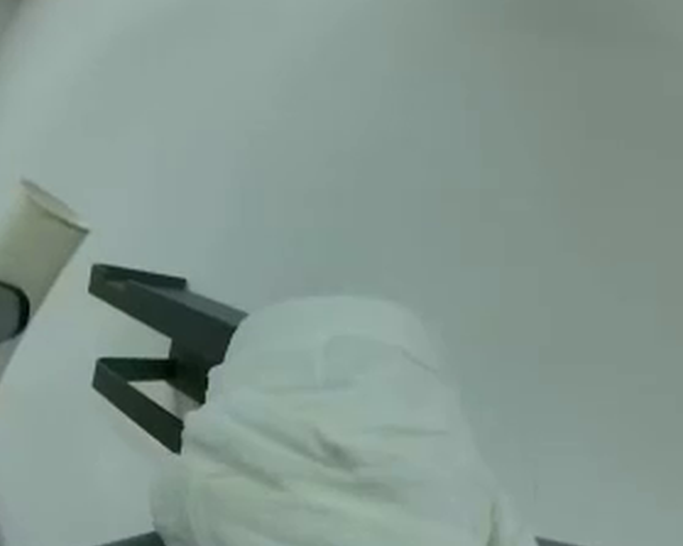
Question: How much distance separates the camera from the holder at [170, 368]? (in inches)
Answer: Around 12.0 in

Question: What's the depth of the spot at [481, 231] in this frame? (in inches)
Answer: Around 7.9 in

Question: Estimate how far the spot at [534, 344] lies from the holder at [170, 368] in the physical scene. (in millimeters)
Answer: Around 289 mm

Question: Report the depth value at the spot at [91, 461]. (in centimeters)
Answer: Around 35.9 cm

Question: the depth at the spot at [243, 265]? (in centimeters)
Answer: Around 27.8 cm

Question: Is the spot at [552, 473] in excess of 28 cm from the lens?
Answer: No

